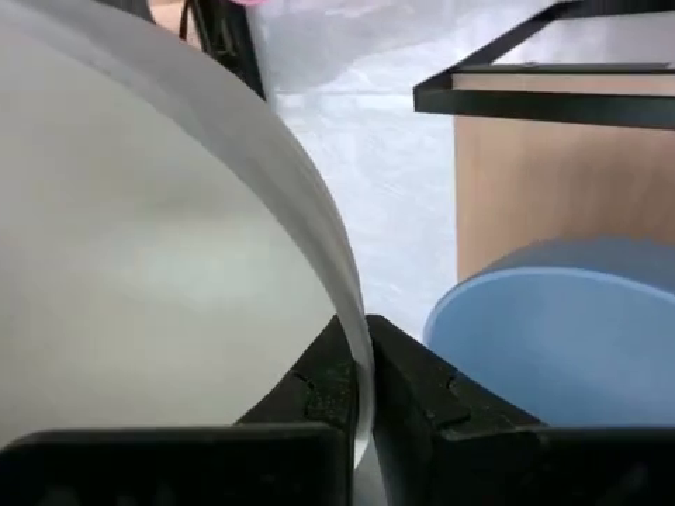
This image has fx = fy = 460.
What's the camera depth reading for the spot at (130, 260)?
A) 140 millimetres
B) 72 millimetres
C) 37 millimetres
A
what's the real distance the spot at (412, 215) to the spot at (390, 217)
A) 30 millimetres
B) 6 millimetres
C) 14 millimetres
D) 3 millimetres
A
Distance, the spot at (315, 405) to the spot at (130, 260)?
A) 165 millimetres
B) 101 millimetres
B
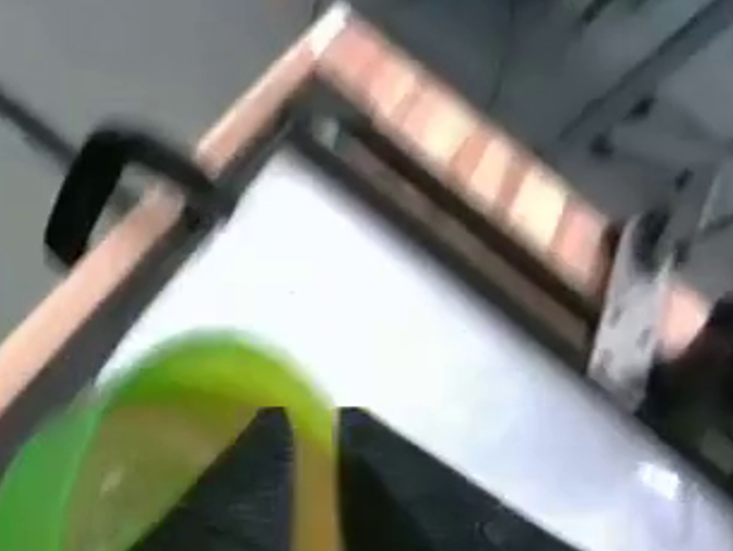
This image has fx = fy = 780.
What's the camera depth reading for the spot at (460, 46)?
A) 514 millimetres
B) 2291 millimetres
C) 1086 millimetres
B
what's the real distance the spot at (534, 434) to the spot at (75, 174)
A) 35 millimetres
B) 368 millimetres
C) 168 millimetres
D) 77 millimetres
B
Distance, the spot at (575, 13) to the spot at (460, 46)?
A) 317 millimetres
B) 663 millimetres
B
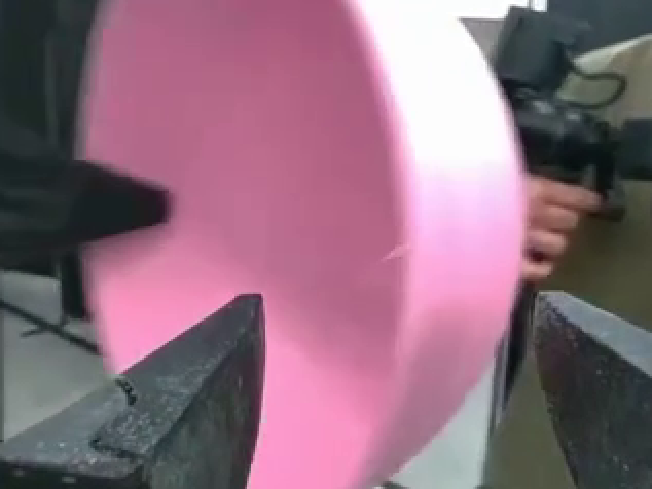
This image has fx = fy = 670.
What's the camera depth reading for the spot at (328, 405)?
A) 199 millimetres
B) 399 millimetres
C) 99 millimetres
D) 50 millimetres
A
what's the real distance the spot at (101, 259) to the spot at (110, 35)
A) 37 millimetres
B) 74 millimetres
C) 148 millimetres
B
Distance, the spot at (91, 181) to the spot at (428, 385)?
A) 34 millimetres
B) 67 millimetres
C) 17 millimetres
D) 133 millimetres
D
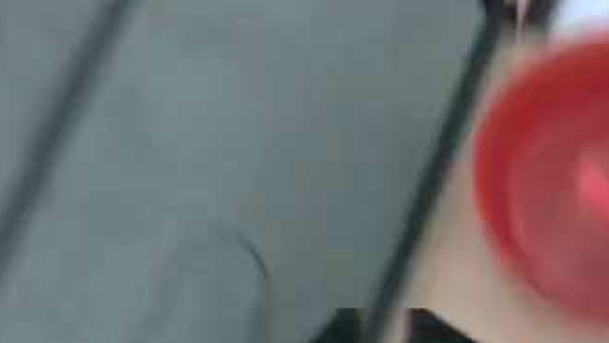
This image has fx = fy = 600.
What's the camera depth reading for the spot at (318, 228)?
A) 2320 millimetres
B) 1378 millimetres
B
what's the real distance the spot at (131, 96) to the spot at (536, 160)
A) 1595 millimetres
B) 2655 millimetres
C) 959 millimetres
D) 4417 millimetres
A
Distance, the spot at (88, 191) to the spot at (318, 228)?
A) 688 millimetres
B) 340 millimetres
A
